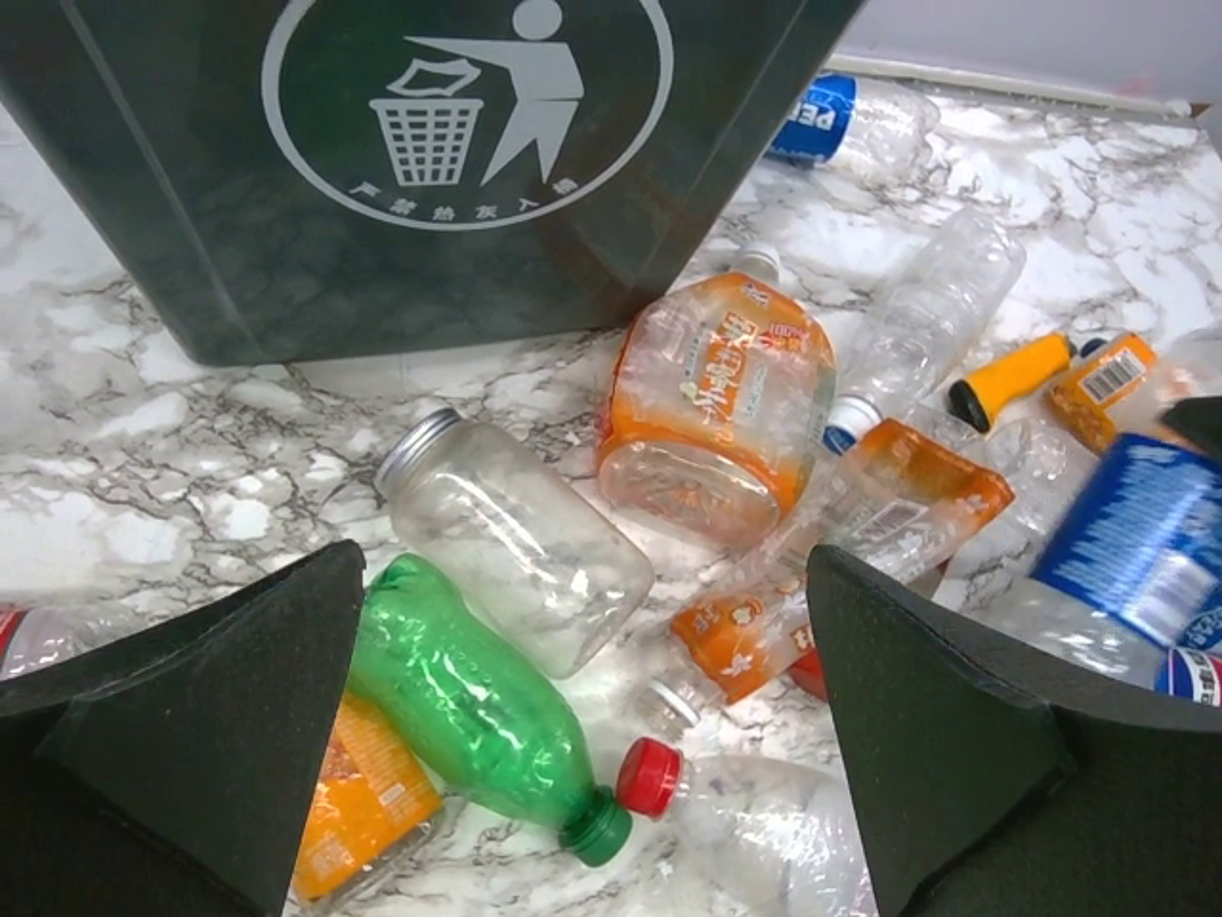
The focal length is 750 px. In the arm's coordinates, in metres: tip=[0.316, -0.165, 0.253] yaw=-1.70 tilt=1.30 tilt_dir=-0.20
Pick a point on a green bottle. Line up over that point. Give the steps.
Green bottle: pixel (472, 707)
Where the gripper would land: (488, 688)
Error right in the picture ~ -0.006 m
Error up in the picture ~ -0.008 m
Picture right, in the arm's axes = (cos(yaw), sin(yaw)) = (cos(-1.70), sin(-1.70)) = (-0.129, -0.992)
Picture up, in the arm's axes = (-sin(yaw), cos(yaw)) = (0.992, -0.129)
Move = error right * picture right + error up * picture up = -0.006 * (-0.129, -0.992) + (-0.008) * (0.992, -0.129) = (-0.007, 0.007) m
New position = tip + move = (0.316, -0.165) + (-0.007, 0.007) = (0.309, -0.158) m
Length of the move = sqrt((-0.007)**2 + 0.007**2) = 0.010 m
Lined up before moving (within 0.02 m)? 0.010 < 0.02, so yes
